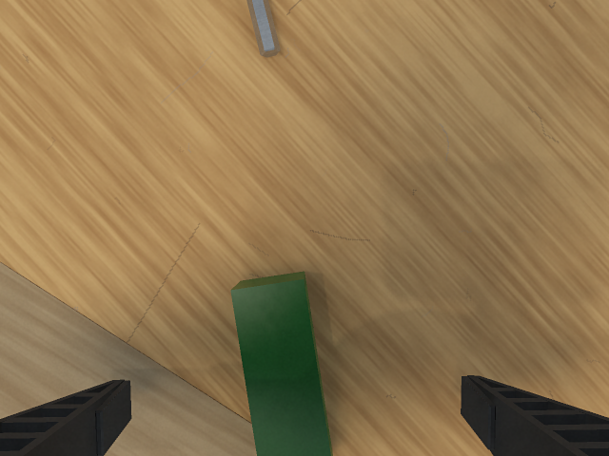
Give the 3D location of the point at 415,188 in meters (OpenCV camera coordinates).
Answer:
(0.038, -0.014, 0.146)

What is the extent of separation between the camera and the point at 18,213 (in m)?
0.148

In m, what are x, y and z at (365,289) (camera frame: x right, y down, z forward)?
(0.021, 0.021, 0.147)

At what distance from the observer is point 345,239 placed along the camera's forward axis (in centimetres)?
14.6

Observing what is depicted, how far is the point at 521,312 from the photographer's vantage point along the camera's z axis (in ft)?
0.480

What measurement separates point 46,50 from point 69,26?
0.012m

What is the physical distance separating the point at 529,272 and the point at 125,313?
5.53 inches

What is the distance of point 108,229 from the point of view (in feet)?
0.484

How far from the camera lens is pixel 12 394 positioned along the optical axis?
0.149m

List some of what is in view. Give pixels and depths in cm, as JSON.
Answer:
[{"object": "block", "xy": [281, 366], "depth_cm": 12.9}]

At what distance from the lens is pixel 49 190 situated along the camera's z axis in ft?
0.484

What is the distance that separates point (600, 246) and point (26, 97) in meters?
0.204

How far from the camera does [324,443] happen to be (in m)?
0.129

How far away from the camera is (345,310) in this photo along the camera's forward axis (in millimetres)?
147

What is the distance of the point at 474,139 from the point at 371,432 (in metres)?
0.108
